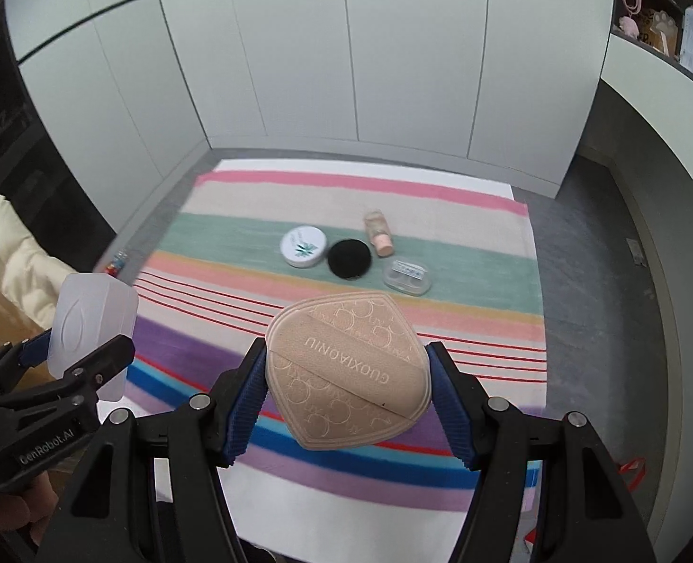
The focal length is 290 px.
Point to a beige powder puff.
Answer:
(345, 369)

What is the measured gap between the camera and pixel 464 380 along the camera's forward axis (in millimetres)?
85

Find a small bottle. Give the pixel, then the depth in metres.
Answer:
(378,237), 0.343 metres

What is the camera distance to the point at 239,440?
0.235 feet

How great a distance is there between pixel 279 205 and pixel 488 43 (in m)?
0.884

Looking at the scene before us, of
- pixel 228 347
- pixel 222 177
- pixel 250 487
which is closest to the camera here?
pixel 250 487

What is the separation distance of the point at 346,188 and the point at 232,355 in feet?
0.943

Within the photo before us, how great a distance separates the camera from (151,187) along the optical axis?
1.137 m

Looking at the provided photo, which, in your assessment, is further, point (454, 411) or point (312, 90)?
point (312, 90)

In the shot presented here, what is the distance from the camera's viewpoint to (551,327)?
29.09 inches

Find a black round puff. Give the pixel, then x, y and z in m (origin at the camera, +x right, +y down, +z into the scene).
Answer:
(348, 259), at (0.003, -0.026, 0.345)

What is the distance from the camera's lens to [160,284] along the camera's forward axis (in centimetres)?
35.9

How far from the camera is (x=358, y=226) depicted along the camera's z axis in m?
0.384

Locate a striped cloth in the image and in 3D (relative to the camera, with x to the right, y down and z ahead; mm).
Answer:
(345, 198), at (-2, -121, 415)

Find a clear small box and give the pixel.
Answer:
(407, 276)

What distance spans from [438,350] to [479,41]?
1035 millimetres

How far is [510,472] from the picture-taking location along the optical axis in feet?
0.154

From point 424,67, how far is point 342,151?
55.4cm

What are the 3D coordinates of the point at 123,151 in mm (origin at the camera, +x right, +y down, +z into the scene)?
(-984, -557, 910)

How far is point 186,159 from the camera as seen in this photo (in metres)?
1.299

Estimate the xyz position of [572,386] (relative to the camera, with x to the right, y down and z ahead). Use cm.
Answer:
(66.8, 32.0, 63.1)

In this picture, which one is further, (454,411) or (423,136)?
(423,136)

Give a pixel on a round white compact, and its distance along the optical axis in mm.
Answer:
(304, 246), 351 mm
